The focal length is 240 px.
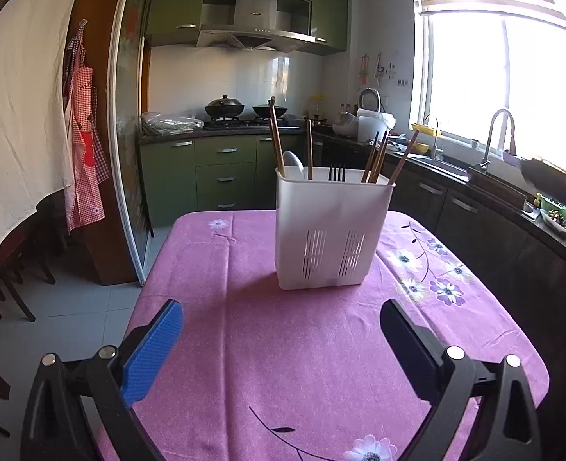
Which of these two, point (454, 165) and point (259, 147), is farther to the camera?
point (259, 147)

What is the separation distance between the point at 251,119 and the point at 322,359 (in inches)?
85.89

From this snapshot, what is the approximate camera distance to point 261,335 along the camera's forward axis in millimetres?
255

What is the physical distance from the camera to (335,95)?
2036 millimetres

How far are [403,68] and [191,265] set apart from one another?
194.9cm

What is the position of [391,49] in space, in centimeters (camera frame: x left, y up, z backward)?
(-87.2, 146.0, -137.9)

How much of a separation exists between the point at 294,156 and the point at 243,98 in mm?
2047

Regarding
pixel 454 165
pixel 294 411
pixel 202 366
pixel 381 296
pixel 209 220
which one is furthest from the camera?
pixel 454 165

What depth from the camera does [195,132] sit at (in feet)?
4.992

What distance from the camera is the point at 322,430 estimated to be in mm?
157

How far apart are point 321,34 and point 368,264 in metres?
2.185

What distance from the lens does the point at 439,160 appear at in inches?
48.88

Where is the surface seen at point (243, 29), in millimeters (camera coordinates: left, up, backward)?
(291, 1523, -1335)

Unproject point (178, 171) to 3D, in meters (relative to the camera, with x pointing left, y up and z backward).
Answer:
(0.755, 0.430, -1.594)

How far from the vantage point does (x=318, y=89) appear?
2231 mm

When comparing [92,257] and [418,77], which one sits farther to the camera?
[418,77]

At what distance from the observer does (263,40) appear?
1545mm

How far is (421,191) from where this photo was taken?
0.942 m

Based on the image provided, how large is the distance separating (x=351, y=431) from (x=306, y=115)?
250.5 centimetres

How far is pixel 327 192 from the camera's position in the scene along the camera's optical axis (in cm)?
25.7

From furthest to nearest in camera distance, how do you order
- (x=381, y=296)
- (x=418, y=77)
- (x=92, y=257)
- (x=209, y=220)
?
1. (x=418, y=77)
2. (x=92, y=257)
3. (x=209, y=220)
4. (x=381, y=296)

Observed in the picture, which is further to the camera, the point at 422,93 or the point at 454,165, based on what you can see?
the point at 422,93

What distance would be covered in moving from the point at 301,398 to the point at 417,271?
0.997ft
